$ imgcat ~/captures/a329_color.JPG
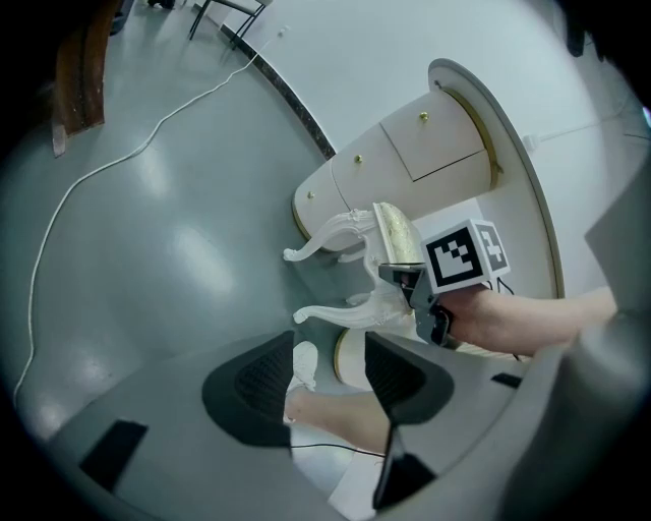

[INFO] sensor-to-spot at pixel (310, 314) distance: 47 cm
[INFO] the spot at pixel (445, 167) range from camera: 31 cm
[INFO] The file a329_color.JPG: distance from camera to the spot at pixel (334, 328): 64 cm
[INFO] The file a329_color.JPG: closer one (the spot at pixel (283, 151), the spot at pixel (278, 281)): The spot at pixel (278, 281)
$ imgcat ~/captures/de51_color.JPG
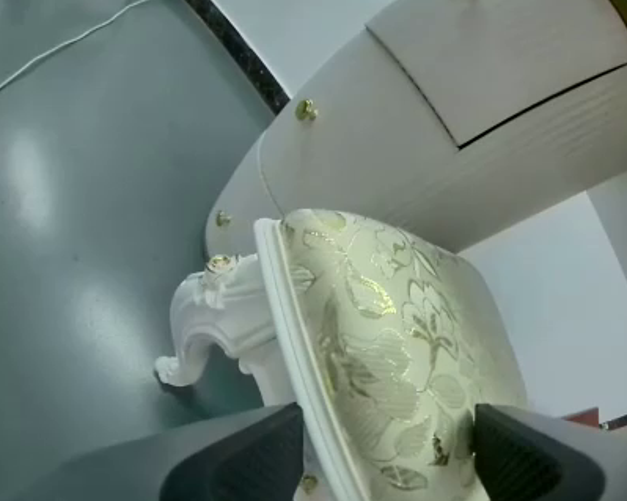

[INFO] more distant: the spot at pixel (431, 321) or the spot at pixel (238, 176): The spot at pixel (238, 176)
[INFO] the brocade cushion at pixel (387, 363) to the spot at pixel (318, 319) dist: 3 cm
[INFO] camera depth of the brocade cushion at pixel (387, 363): 7 cm
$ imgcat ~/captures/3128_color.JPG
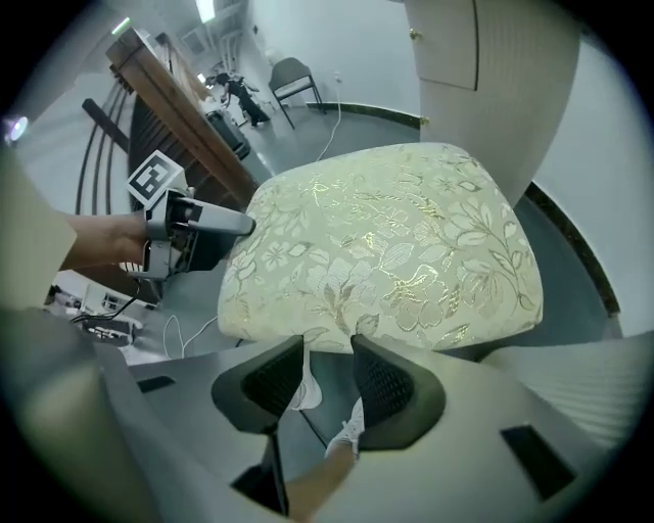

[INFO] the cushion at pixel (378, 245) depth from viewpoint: 12 cm
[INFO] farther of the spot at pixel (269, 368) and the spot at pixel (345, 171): The spot at pixel (345, 171)
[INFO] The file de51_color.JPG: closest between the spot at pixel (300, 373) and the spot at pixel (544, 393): The spot at pixel (300, 373)
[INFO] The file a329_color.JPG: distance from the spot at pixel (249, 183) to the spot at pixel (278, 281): 43 cm
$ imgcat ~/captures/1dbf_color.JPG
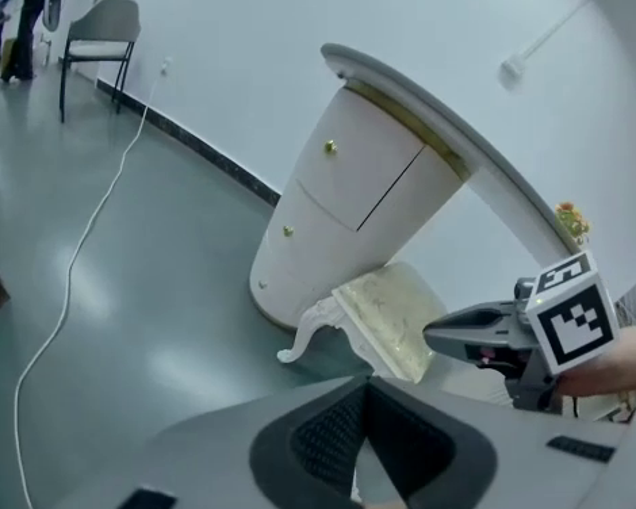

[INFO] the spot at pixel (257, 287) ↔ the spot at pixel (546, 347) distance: 75 cm
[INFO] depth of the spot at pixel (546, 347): 8 cm
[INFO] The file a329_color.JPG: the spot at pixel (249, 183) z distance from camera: 58 cm
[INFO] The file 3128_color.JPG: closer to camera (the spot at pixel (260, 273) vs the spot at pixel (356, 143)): The spot at pixel (260, 273)
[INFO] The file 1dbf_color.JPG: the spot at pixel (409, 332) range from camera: 42 cm
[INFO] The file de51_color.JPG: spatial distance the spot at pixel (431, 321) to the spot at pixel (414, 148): 20 cm
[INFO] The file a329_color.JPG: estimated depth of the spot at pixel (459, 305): 14 cm
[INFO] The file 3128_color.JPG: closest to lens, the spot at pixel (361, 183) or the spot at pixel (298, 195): The spot at pixel (361, 183)
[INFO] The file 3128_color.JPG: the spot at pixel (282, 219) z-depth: 16 cm
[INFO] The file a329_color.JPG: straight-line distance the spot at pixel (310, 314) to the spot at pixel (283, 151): 87 cm
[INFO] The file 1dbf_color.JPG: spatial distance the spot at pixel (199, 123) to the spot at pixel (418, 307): 160 cm
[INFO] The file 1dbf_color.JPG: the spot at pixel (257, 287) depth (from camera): 72 cm
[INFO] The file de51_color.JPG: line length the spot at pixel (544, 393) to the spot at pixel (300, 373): 81 cm
